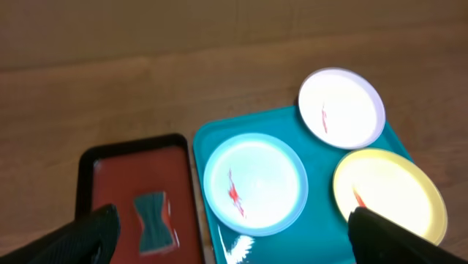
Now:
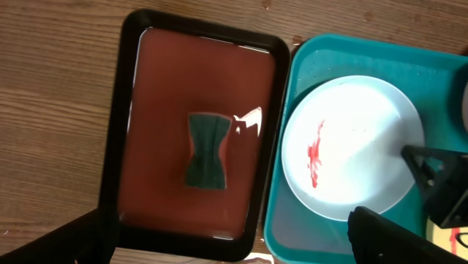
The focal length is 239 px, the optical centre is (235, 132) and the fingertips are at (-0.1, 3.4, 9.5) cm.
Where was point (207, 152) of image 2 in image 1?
[151, 220]
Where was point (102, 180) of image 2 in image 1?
out of view
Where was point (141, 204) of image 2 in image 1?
out of view
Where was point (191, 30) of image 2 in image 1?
[125, 151]
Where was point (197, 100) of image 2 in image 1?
[137, 190]
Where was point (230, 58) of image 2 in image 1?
[154, 158]
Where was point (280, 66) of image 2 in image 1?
[186, 150]
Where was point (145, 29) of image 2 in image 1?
[96, 160]
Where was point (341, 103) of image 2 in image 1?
[236, 155]
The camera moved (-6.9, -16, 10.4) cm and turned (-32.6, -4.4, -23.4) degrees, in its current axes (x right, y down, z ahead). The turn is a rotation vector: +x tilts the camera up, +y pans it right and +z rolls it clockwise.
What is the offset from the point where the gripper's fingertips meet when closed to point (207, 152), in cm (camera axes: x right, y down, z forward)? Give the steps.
In image 1: (151, 220)
Lens distortion: small
With the camera's turn undone = (151, 220) rotated by (32.6, 4.4, 23.4) degrees = (172, 47)
Disparity in y = 47 - 152 = -105 px
Pixels from centre = 47 - 132 = -85 px
Depth = (focal length * move down - pixels from centre * move ahead) / disparity = (239 * (-16) - (-85) * 10.4) / (-105) = (-3824 - (-884)) / (-105) = -2940 / (-105) = 28.0 cm
Right of the camera = (x - centre x) * depth / focal length = (207 - 235) * 28.0 / 239 = -3.3 cm
Down from the camera = (y - centre y) * depth / focal length = (152 - 132) * 28.0 / 239 = 2.3 cm
Offset = (right, down, depth) - fingertips = (-3.3, 2.3, 28.0) - (-0.1, 3.4, 9.5) = (-3.2, -1.1, 18.5) cm
Between the fingers? no
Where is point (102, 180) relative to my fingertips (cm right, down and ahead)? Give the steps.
In image 1: out of view, so can't triangulate
Estimated depth ≈ 27.0 cm
Right of the camera ≈ -15.2 cm
Down from the camera ≈ 5.5 cm
Offset = (right, down, depth) - fingertips = (-15.2, 5.5, 27.0) - (-0.1, 3.4, 9.5) = (-15.1, 2.1, 17.5) cm
Between the fingers? no
